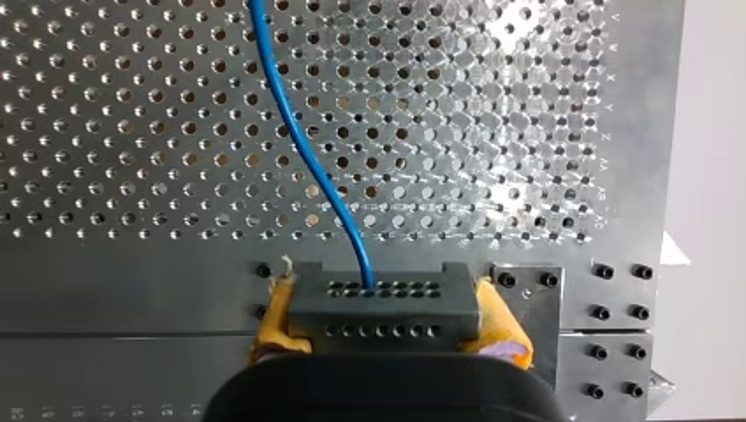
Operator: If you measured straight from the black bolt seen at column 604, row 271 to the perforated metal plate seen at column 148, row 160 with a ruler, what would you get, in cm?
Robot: 32.2
